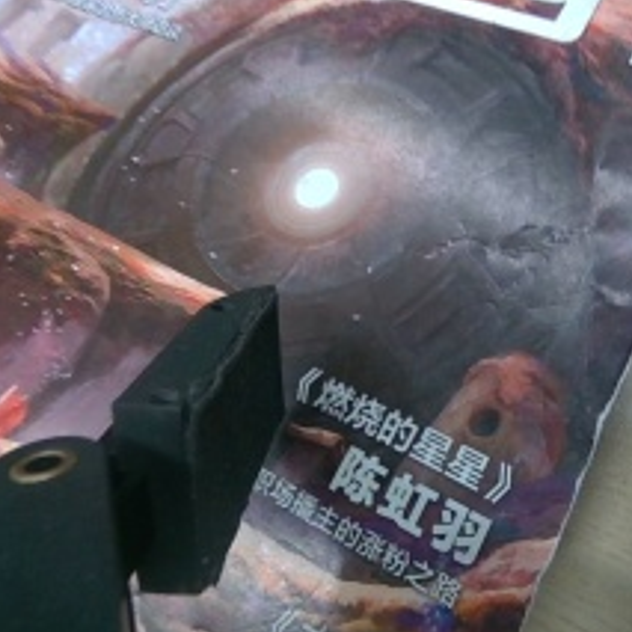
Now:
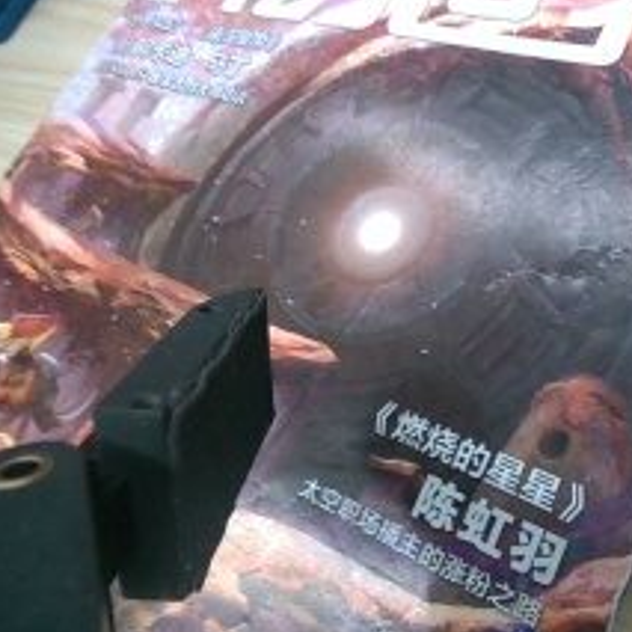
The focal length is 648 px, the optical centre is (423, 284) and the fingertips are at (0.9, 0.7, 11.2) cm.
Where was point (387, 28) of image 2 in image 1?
out of view
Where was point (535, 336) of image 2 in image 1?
[473, 310]
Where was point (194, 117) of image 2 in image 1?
[120, 47]
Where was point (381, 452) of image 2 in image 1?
[302, 420]
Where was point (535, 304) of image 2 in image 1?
[475, 276]
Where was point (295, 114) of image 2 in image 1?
[233, 55]
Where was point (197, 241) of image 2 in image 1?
[113, 182]
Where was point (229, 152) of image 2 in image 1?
[157, 89]
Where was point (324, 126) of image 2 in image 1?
[265, 71]
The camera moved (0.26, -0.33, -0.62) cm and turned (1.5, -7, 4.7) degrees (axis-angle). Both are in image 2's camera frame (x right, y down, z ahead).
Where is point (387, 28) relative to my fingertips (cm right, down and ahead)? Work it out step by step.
Same point in image 1: out of view, so can't triangulate
Depth by eye ≈ 16.3 cm
Right of the camera = (x - centre x) × depth / focal length = (387 - 423) × 16.3 / 648 = -0.9 cm
Down from the camera = (y - centre y) × depth / focal length = (28 - 284) × 16.3 / 648 = -6.4 cm
From the fingertips = (right, down, depth) - fingertips = (-0.9, -6.4, 16.3) - (0.9, 0.7, 11.2) = (-1.8, -7.1, 5.1) cm
Between the fingers? no
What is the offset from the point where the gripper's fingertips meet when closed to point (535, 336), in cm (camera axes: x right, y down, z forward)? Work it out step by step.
Same point in image 1: (473, 310)
Lens distortion: small
Without the rotation = (473, 310) rotated by (-1.5, 7, -4.7) degrees = (557, 320)
Shift in x = 557 - 535 = 22 px
Pixels from centre = 557 - 423 = 134 px
Depth = (focal length × move right - pixels from centre × move ahead) / shift = (648 × 0.26 - 134 × (-0.62)) / 22 = (168.48 - (-83.08)) / 22 = 251.56 / 22 = 11.4 cm
Right of the camera = (x - centre x) × depth / focal length = (535 - 423) × 11.4 / 648 = 2.0 cm
Down from the camera = (y - centre y) × depth / focal length = (336 - 284) × 11.4 / 648 = 0.9 cm
From the fingertips = (right, down, depth) - fingertips = (2.0, 0.9, 11.4) - (0.9, 0.7, 11.2) = (1.1, 0.2, 0.2) cm
Between the fingers? yes
